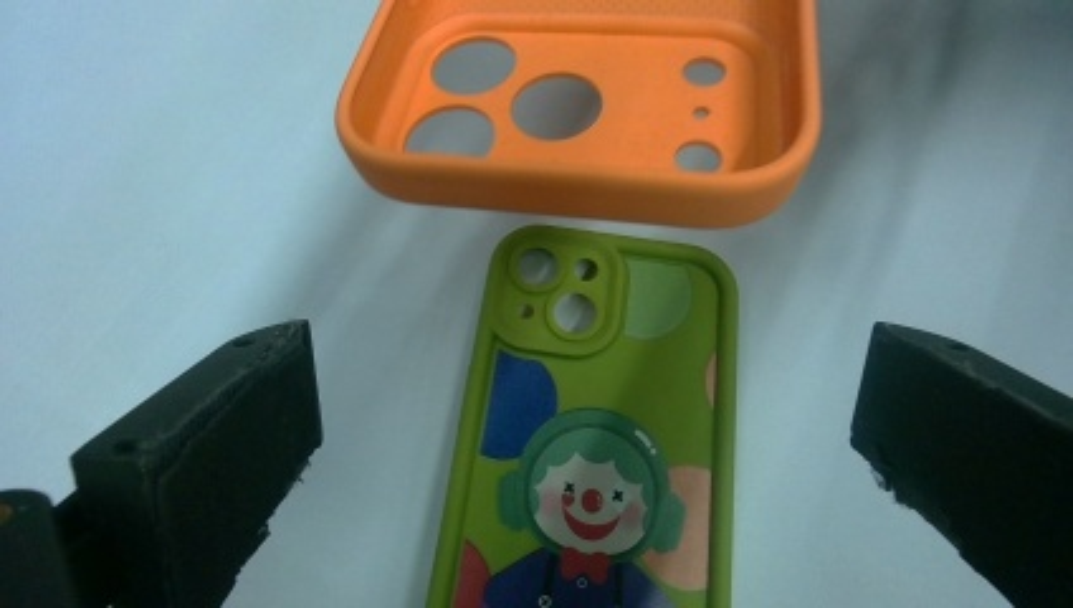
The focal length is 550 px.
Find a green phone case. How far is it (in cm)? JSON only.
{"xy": [590, 507], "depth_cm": 14.5}
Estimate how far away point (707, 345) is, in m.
0.16
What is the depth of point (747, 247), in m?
0.18
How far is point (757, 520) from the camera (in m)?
0.15
